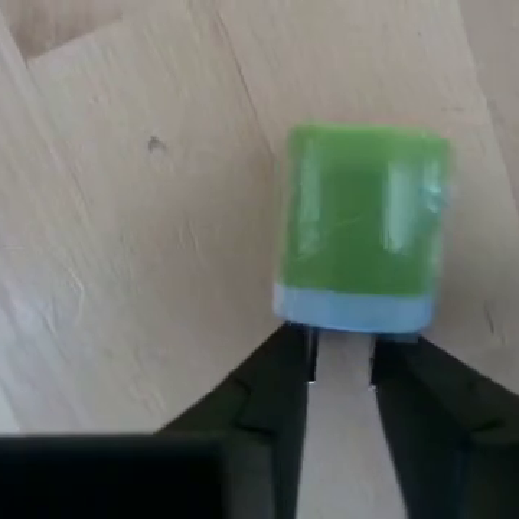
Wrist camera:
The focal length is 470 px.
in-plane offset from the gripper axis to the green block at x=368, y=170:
0.0 inches to the right / 1.6 inches up
